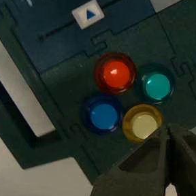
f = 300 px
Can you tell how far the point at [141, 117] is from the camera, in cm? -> 22.9 cm
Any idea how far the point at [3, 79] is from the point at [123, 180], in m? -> 0.235 m
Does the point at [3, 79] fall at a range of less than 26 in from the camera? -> yes
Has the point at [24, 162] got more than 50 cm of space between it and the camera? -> no
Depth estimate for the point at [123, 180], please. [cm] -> 8.3 cm
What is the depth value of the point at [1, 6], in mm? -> 211 mm
